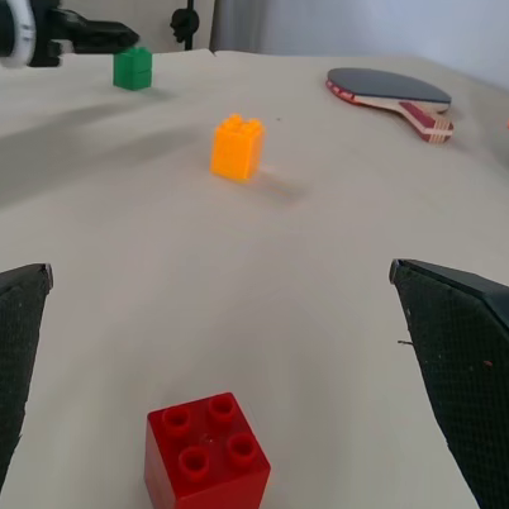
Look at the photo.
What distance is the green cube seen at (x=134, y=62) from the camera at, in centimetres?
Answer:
53.8
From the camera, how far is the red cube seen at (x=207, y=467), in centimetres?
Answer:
14.4
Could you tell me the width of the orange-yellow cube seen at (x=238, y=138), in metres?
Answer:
0.036
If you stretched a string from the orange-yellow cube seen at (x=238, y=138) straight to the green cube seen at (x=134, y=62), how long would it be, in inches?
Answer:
8.7
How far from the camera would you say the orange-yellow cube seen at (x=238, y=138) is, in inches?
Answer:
14.9
